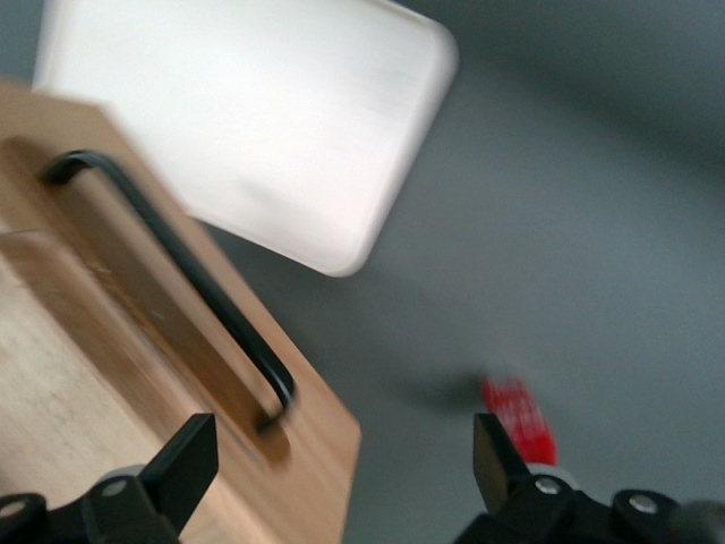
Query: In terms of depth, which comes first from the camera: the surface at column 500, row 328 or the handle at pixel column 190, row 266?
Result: The handle at pixel column 190, row 266.
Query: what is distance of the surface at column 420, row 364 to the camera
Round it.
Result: 51 cm.
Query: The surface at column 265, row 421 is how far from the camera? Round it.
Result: 22 cm.
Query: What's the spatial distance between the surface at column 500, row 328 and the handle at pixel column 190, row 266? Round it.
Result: 38 cm.
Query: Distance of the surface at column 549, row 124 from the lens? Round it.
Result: 43 cm.
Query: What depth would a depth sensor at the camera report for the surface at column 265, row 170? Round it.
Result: 47 cm.
